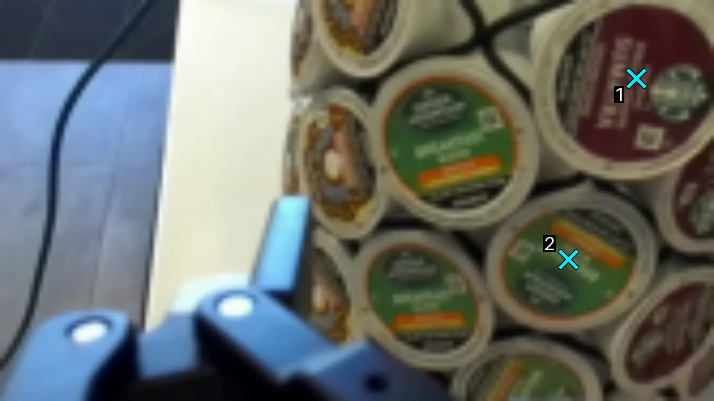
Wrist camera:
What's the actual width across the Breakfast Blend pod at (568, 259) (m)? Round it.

0.05 metres

